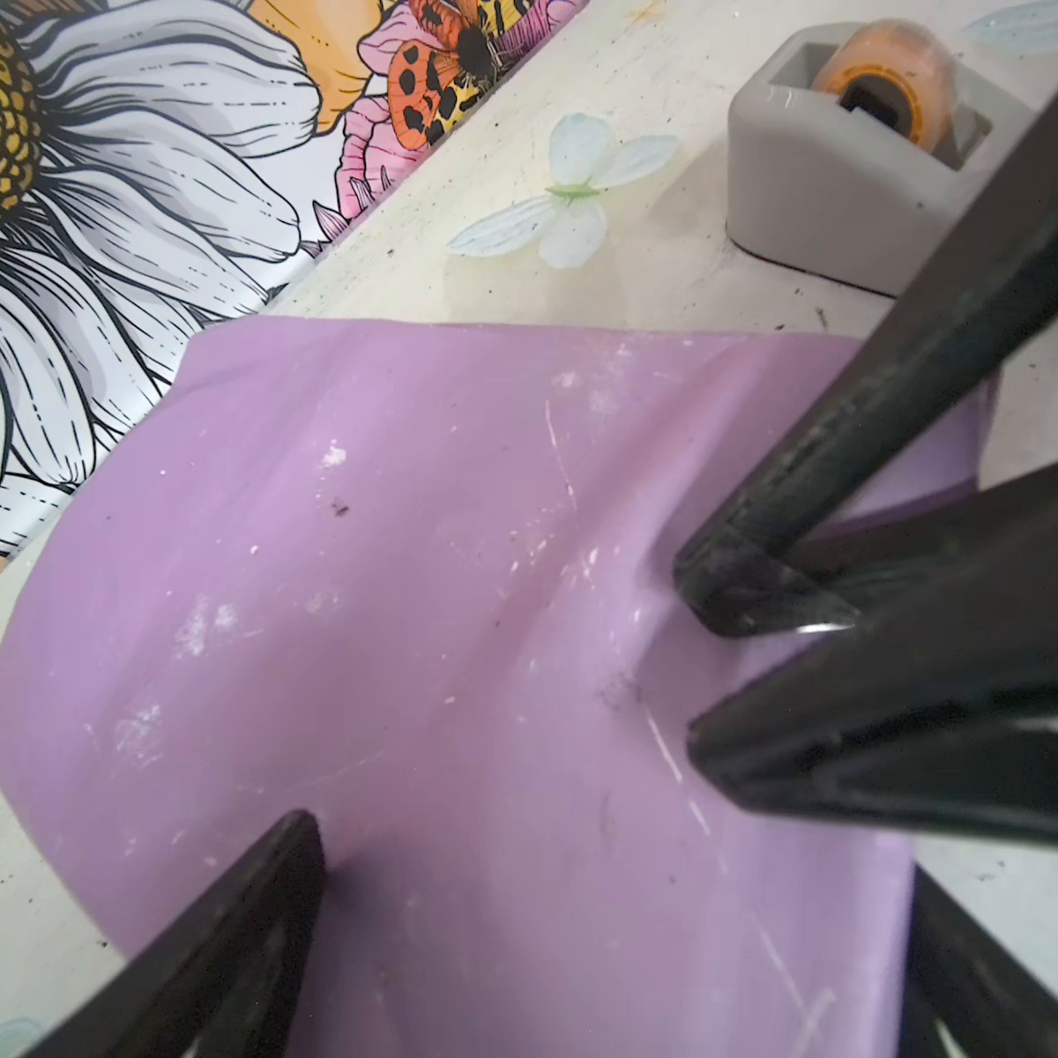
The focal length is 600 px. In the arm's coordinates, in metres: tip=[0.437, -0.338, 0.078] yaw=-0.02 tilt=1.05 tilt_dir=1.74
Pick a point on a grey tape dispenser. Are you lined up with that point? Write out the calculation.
Grey tape dispenser: pixel (841, 175)
Spot straight below the gripper: (572, 853)
Error right in the picture ≈ 0.083 m
Error up in the picture ≈ 0.175 m
Picture right, in the arm's axes = (cos(yaw), sin(yaw)) = (cos(-0.02), sin(-0.02)) = (1.000, -0.020)
Picture up, in the arm's axes = (-sin(yaw), cos(yaw)) = (0.020, 1.000)
Move = error right · picture right + error up · picture up = 0.083 · (1.000, -0.020) + 0.175 · (0.020, 1.000) = (0.087, 0.173) m
Goal = tip + move = (0.437, -0.338) + (0.087, 0.173) = (0.524, -0.165) m
Length of the move = √(0.087² + 0.173²) = 0.194 m
Lined up (within 0.02 m)? 0.194 ≥ 0.02, so no
